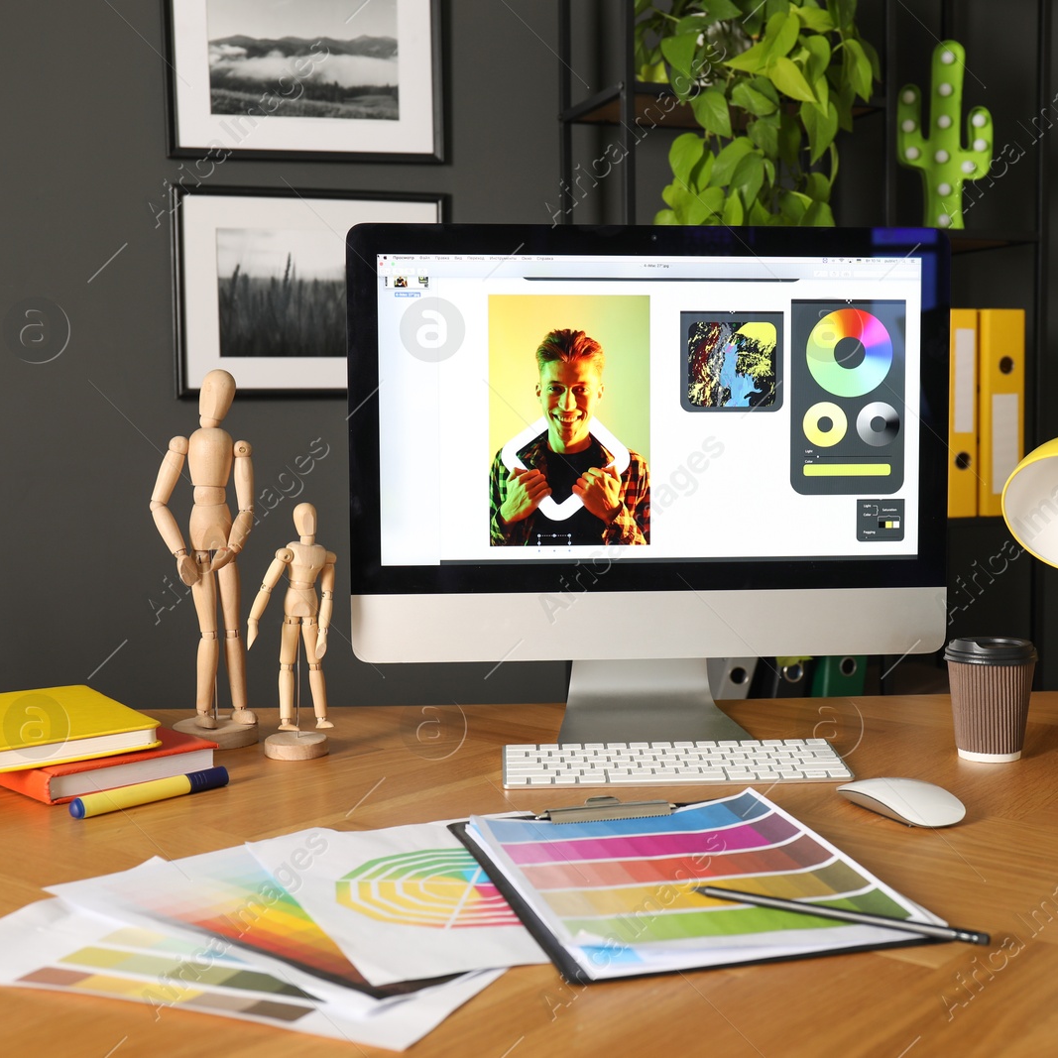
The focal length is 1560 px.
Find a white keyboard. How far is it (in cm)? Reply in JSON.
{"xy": [673, 762], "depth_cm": 142.9}
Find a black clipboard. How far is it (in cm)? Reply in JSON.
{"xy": [578, 968], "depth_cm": 102.6}
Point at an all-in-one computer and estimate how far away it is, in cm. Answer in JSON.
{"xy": [646, 452], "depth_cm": 155.3}
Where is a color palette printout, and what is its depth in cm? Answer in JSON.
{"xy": [659, 876], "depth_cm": 115.2}
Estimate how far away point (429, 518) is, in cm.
153.3
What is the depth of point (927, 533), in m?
1.592
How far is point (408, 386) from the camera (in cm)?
152.4
